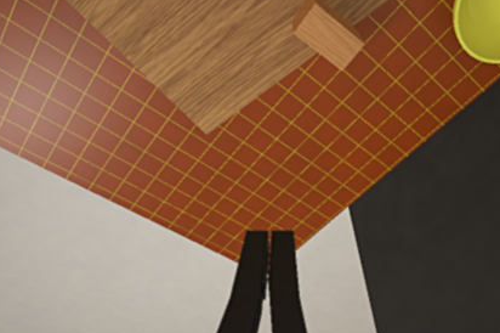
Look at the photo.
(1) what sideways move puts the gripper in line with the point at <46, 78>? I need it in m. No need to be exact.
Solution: 0.26 left
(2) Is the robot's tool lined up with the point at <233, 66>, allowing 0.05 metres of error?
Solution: nope
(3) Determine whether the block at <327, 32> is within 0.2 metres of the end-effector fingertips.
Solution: nope
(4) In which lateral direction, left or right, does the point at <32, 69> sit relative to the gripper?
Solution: left
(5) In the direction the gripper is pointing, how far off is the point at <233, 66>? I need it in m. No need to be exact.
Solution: 0.30
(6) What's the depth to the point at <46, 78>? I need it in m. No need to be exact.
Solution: 0.41
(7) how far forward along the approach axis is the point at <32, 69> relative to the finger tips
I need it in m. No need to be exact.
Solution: 0.29
